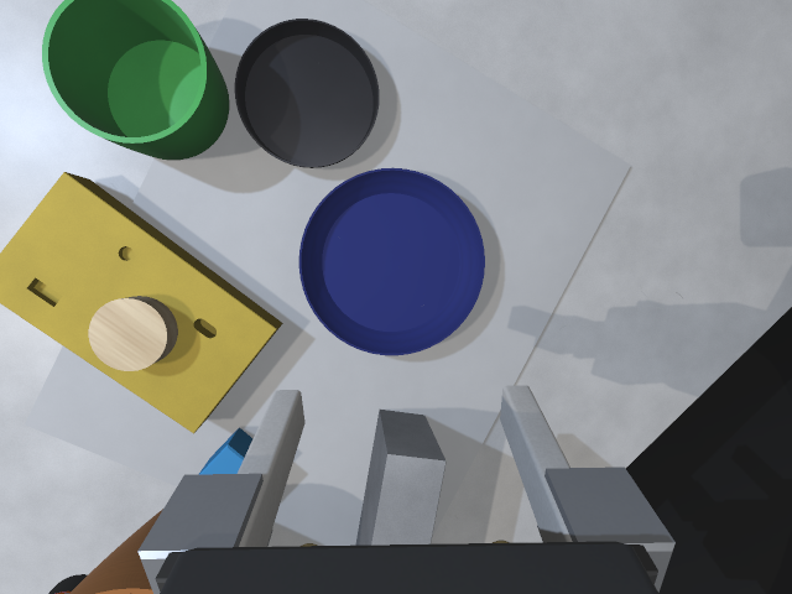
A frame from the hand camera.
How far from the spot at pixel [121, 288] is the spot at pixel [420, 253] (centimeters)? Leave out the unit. 18.9
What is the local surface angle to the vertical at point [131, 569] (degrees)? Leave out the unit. 4
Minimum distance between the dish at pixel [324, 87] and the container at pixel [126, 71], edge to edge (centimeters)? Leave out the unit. 0.6
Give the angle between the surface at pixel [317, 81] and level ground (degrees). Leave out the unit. 0
